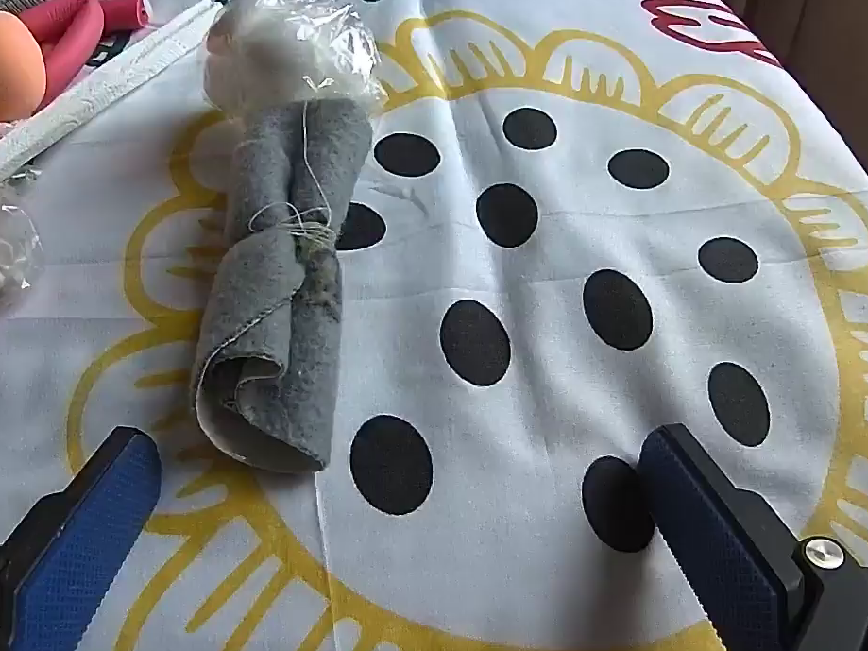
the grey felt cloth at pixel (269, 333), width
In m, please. About 0.026 m.
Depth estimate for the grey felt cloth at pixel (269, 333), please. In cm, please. About 10.3 cm.
